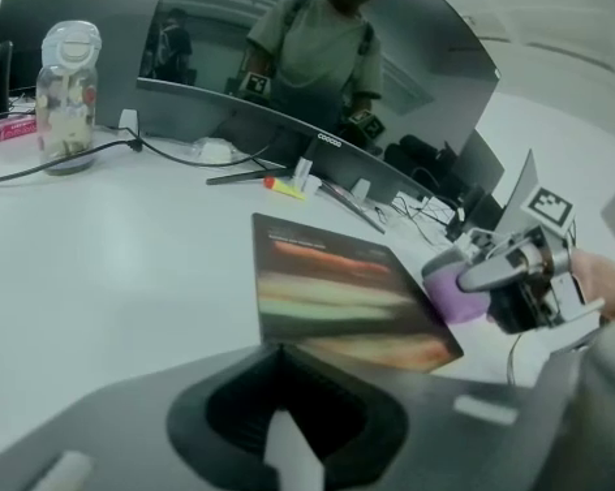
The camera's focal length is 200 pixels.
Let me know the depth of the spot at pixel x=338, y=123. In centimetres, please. 29.5 centimeters
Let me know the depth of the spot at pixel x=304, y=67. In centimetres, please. 22.7 centimeters
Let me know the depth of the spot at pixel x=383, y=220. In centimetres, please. 47.0 centimeters
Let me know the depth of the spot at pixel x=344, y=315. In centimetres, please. 16.1 centimeters
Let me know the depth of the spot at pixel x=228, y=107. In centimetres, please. 23.6 centimeters
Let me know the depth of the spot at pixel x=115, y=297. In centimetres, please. 8.5 centimeters
